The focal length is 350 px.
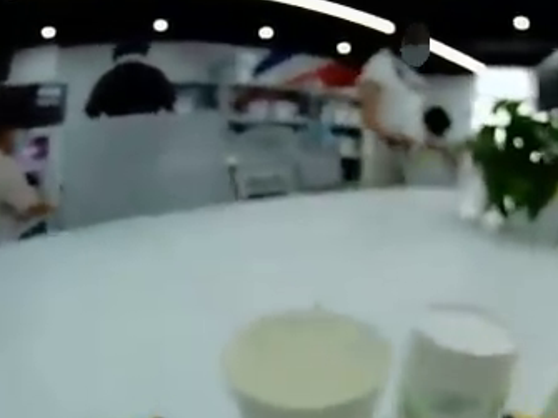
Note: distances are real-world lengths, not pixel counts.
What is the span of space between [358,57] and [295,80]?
4.406ft

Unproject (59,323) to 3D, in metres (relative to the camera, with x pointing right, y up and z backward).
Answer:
(-0.241, -0.110, -0.315)

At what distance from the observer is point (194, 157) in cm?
91.1

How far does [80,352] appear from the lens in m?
0.266

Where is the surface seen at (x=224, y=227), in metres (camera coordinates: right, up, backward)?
(-0.108, -0.034, -0.696)

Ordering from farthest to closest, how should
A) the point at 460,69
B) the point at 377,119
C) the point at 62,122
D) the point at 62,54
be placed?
the point at 460,69 > the point at 62,54 > the point at 62,122 > the point at 377,119

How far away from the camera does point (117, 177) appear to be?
2.654 ft

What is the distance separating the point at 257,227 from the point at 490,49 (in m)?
5.610

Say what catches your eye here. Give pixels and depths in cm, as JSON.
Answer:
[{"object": "upright cup", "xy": [307, 398], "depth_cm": 11.1}]

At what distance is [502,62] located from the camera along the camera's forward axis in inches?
187.76

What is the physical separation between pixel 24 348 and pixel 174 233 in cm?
41.1

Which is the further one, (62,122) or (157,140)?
(62,122)

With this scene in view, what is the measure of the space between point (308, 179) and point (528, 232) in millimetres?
2315

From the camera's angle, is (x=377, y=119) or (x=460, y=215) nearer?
(x=460, y=215)

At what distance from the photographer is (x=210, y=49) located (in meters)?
5.029

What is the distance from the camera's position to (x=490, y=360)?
0.121m

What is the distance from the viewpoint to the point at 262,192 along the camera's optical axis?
285.3cm

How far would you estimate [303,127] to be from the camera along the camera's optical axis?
5365 millimetres
